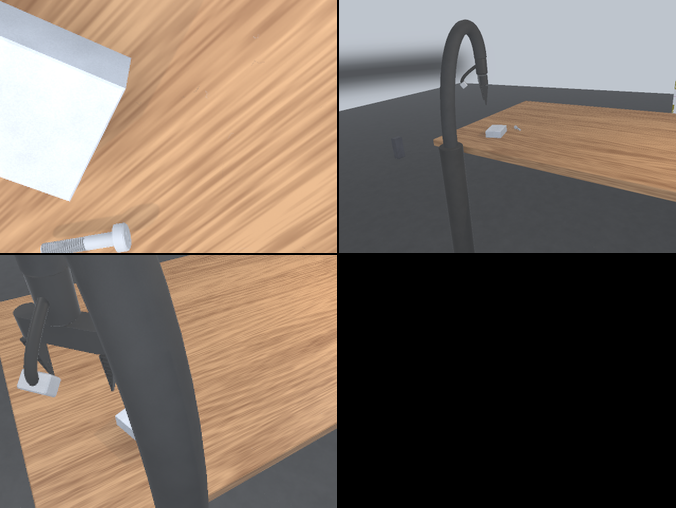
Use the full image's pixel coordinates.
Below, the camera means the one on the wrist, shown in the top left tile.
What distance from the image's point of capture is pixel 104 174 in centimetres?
25.8

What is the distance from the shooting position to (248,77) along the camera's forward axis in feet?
0.74

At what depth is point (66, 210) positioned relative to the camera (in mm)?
272

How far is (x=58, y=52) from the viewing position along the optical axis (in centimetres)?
19.6

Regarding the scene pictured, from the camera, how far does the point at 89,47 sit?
0.692 feet

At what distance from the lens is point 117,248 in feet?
0.87

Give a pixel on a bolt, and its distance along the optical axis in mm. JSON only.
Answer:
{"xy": [90, 241], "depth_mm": 271}
